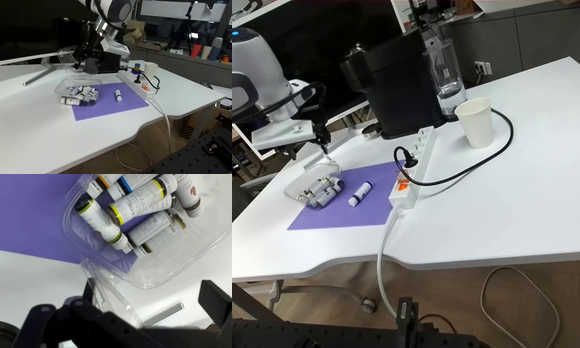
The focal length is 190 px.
From the viewpoint of this photo, the spot at pixel x=46, y=322 is 95 mm away.
As for the spot at pixel x=80, y=261 and the spot at pixel x=27, y=344, the farther away is the spot at pixel x=80, y=261.
The camera sees the spot at pixel x=187, y=312 at a depth of 494 mm.
Relative to the camera, the spot at pixel x=52, y=262 sits at a depth of 275 mm.
The spot at pixel x=183, y=232 has a depth from the camera of 303 mm.
The distance between the lens and the spot at pixel x=230, y=217 is 312 mm.
The vector from the spot at pixel x=187, y=312 to the spot at pixel x=230, y=217 has a length of 275 mm.
